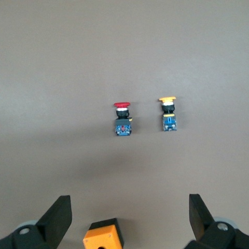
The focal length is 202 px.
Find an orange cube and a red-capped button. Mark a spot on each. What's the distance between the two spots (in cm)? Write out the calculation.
Orange cube: at (104, 237), depth ~ 46.6 cm
Red-capped button: at (123, 118), depth ~ 47.3 cm
Gap across the image ~ 28.4 cm
Depth gap = 47.3 - 46.6 = 0.7 cm
Total distance = sqrt(gap across the image**2 + depth gap**2) = sqrt(28.4**2 + 0.7**2) = 28.4 cm
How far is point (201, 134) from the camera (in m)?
0.489
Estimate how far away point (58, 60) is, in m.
0.487
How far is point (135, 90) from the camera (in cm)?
48.6
